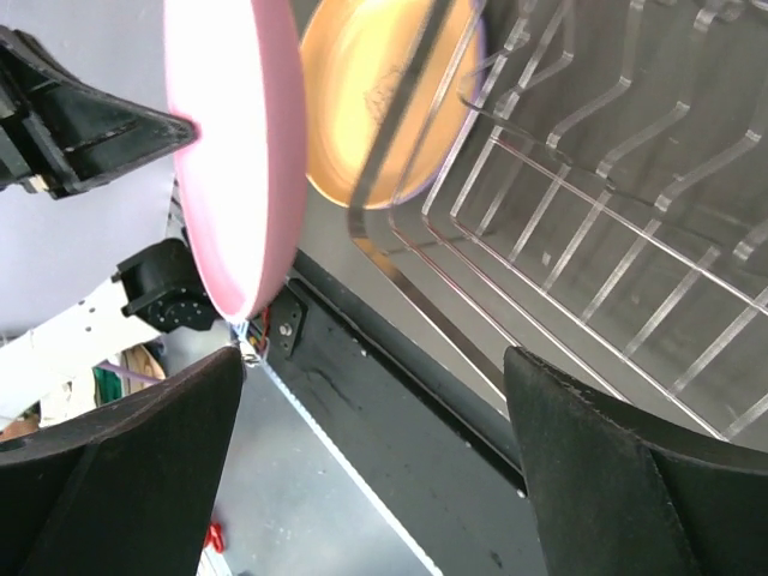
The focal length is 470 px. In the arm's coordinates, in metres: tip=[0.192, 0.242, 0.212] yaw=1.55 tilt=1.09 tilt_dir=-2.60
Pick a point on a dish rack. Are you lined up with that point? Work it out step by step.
Dish rack: at (591, 216)
Going straight down, the gripper lands at: (605, 320)
Error right in the picture ~ -0.009 m
Error up in the picture ~ 0.065 m
Picture right, in the arm's axes = (cos(yaw), sin(yaw)) = (cos(1.55), sin(1.55)) = (0.021, 1.000)
Picture up, in the arm's axes = (-sin(yaw), cos(yaw)) = (-1.000, 0.021)
Move = error right * picture right + error up * picture up = -0.009 * (0.021, 1.000) + 0.065 * (-1.000, 0.021) = (-0.065, -0.008) m
New position = tip + move = (0.192, 0.242) + (-0.065, -0.008) = (0.127, 0.234) m
Distance to move = sqrt((-0.065)**2 + (-0.008)**2) = 0.065 m
Lined up (within 0.02 m)? 0.065 >= 0.02, so no
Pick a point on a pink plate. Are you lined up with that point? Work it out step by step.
Pink plate: at (233, 60)
Going straight down, the gripper lands at: (605, 320)
Error right in the picture ~ -0.146 m
Error up in the picture ~ 0.150 m
Picture right, in the arm's axes = (cos(yaw), sin(yaw)) = (cos(1.55), sin(1.55)) = (0.021, 1.000)
Picture up, in the arm's axes = (-sin(yaw), cos(yaw)) = (-1.000, 0.021)
Move = error right * picture right + error up * picture up = -0.146 * (0.021, 1.000) + 0.150 * (-1.000, 0.021) = (-0.153, -0.143) m
New position = tip + move = (0.192, 0.242) + (-0.153, -0.143) = (0.039, 0.099) m
Distance to move = sqrt((-0.153)**2 + (-0.143)**2) = 0.209 m
Lined up (within 0.02 m)? 0.209 >= 0.02, so no
